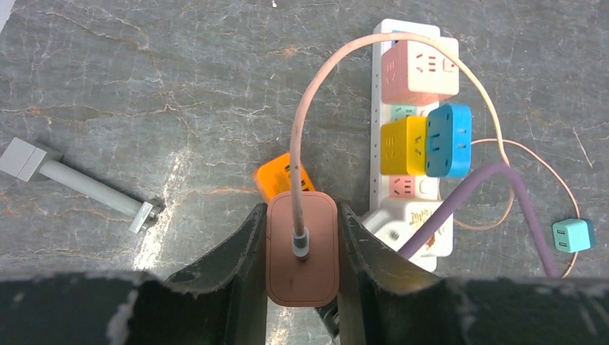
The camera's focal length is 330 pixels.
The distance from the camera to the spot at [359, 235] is 10 centimeters.
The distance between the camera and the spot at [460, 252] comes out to 44 centimeters.
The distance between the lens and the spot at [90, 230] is 34 centimeters.
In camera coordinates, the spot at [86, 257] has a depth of 34 centimeters.
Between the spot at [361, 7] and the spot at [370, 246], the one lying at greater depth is the spot at [361, 7].
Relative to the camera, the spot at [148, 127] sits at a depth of 35 centimeters.
